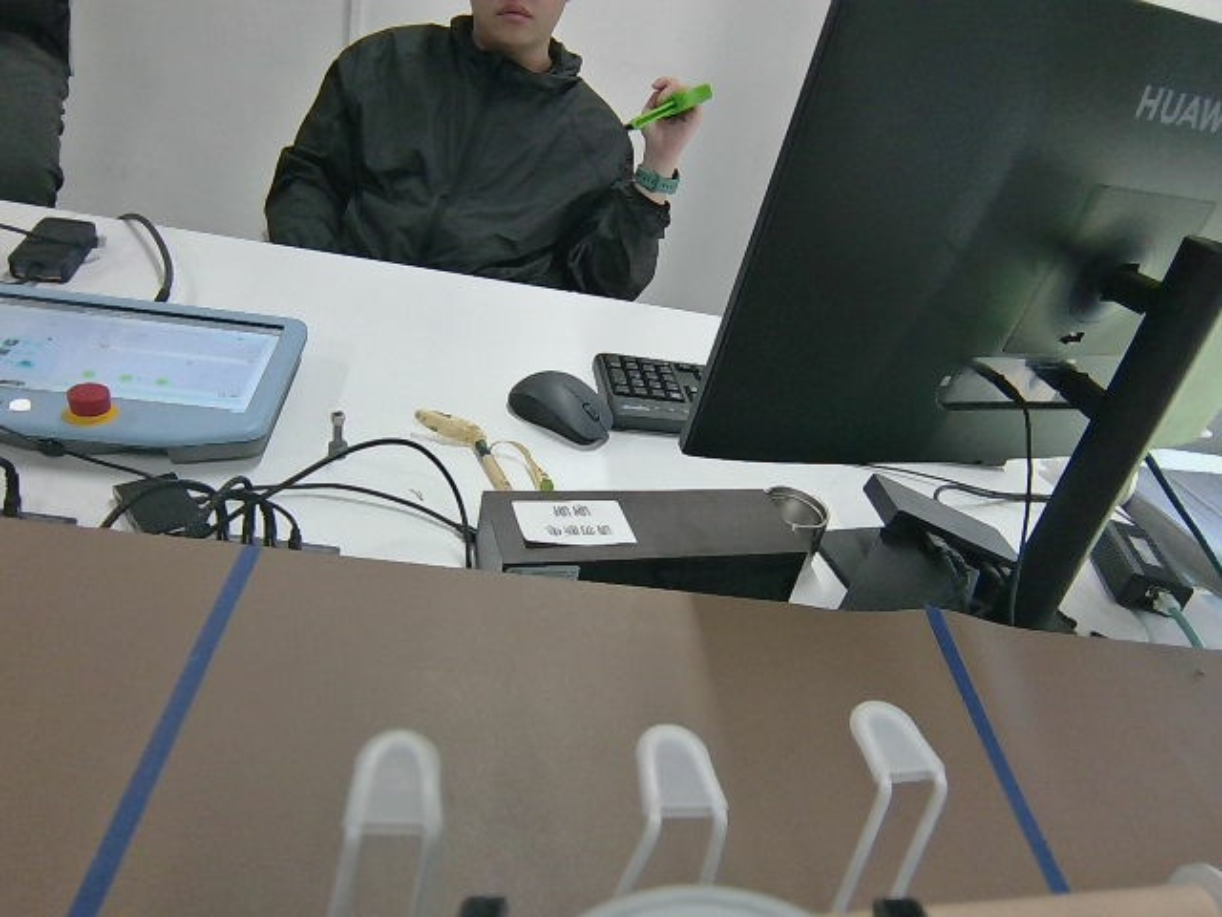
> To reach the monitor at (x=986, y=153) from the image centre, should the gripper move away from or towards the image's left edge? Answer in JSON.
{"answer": "away from"}
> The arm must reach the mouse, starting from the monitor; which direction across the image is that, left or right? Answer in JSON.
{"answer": "left"}
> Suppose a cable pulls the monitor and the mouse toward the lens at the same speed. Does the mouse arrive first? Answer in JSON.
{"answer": "no"}
